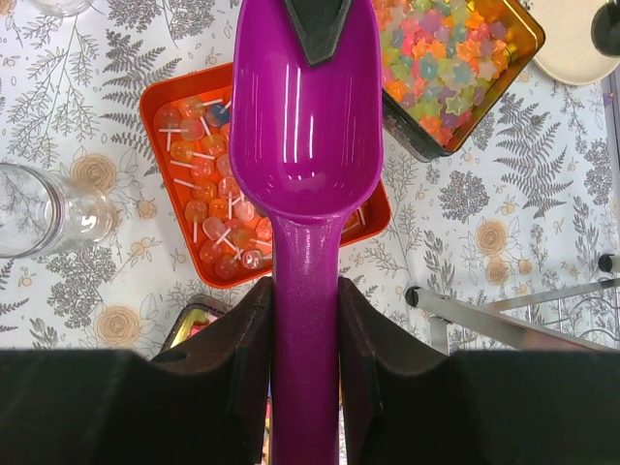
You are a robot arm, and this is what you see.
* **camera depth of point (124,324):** 14.4 inches
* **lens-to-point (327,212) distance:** 5.2 inches
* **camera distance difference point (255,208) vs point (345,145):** 8.5 inches
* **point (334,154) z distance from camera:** 6.5 inches
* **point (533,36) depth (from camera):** 15.4 inches
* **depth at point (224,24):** 14.8 inches
